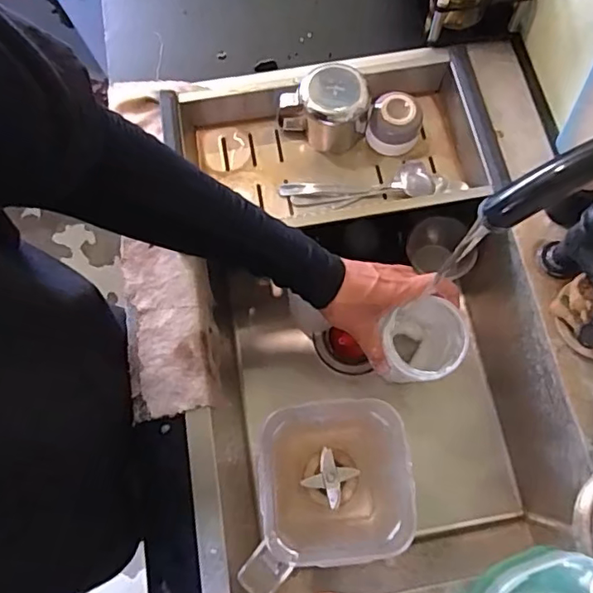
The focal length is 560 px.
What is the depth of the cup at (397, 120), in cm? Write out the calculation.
Edges: (393, 91), (393, 156)
True size ≈ 8.0 cm
Size in the image = 156 − 91 = 65 px
Distance = focal length × true size / size in the image = 560 × 8.0 / 65 = 68.9 cm
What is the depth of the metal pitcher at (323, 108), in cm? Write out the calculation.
Edges: (278, 106), (370, 106)
True size ≈ 11.2 cm
Size in the image = 370 − 278 = 92 px
Distance = focal length × true size / size in the image = 560 × 11.2 / 92 = 68.2 cm
